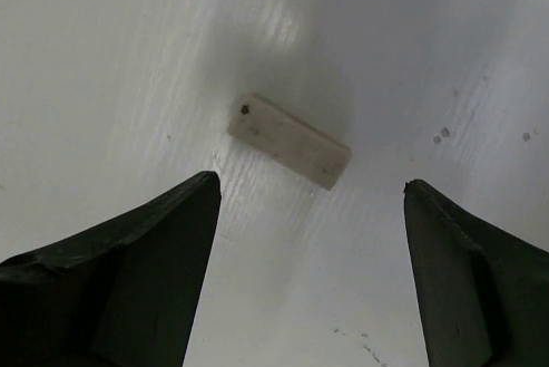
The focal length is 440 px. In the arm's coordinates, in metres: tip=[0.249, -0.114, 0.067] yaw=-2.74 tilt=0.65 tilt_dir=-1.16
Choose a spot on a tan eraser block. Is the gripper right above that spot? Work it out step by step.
Tan eraser block: pixel (262, 124)
Going straight down, the gripper lands at: (315, 150)
Gap right in the picture: about -0.023 m
Gap up in the picture: about 0.012 m
Picture right, in the arm's axes = (cos(yaw), sin(yaw)) = (cos(-2.74), sin(-2.74)) = (-0.920, -0.391)
Picture up, in the arm's axes = (-sin(yaw), cos(yaw)) = (0.391, -0.920)
Move = gap right * picture right + gap up * picture up = -0.023 * (-0.920, -0.391) + 0.012 * (0.391, -0.920) = (0.026, -0.002) m
New position = tip + move = (0.249, -0.114) + (0.026, -0.002) = (0.275, -0.116) m
Distance to move = sqrt(0.026^2 + (-0.002)^2) = 0.026 m
Lined up (within 0.02 m)? 0.026 >= 0.02, so no
